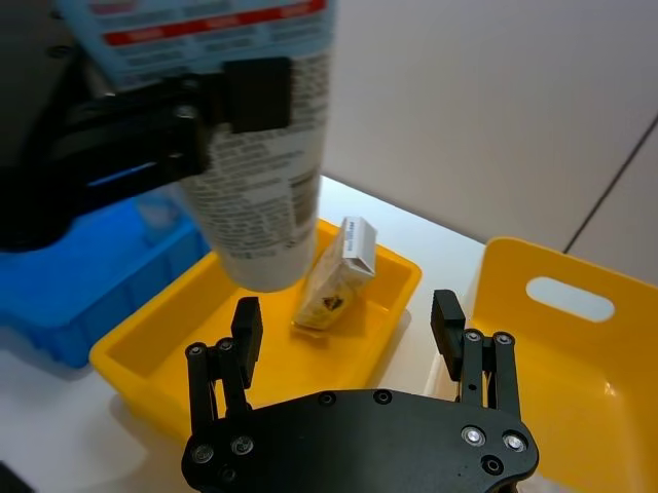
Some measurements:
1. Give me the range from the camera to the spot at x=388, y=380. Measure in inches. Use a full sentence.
The camera sees the spot at x=388, y=380 at a depth of 15 in.
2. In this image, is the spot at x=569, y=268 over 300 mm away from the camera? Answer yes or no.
yes
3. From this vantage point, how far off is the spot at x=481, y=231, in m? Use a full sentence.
The camera sees the spot at x=481, y=231 at a depth of 0.59 m.
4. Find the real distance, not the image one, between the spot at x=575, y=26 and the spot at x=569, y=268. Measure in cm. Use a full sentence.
A string stretched from the spot at x=575, y=26 to the spot at x=569, y=268 would measure 24 cm.
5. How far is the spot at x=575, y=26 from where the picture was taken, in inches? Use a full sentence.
Measured from the camera, the spot at x=575, y=26 is 16 in away.
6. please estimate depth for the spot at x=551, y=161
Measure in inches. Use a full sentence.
The spot at x=551, y=161 sits 19 in from the camera.
